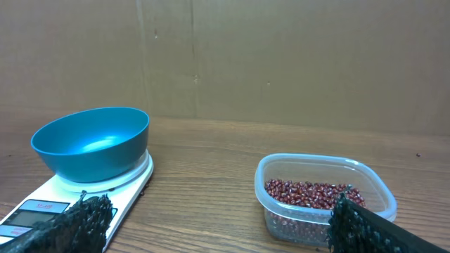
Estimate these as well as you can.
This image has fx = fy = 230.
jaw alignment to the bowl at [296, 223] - right by 8.3cm, down by 13.9cm
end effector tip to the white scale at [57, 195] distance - 34.9cm
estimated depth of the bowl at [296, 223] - 26.0cm
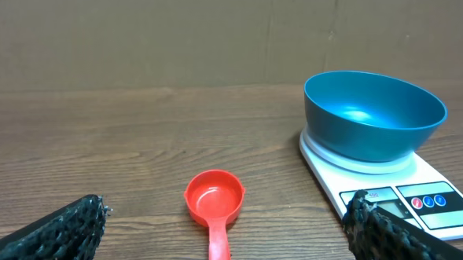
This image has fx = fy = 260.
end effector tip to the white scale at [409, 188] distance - 30.0cm
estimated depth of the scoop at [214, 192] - 30.6cm
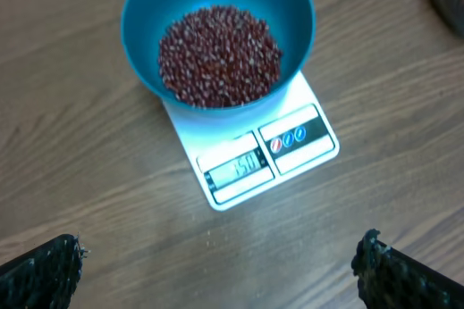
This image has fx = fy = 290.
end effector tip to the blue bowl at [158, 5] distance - 27.2cm
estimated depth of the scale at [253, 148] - 30.9cm
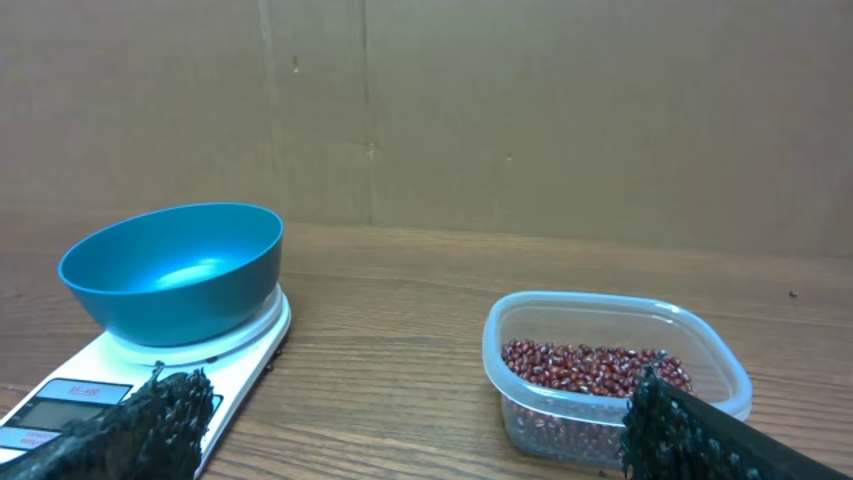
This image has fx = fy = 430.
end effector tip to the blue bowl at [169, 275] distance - 40.7cm
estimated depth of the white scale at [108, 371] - 33.4cm
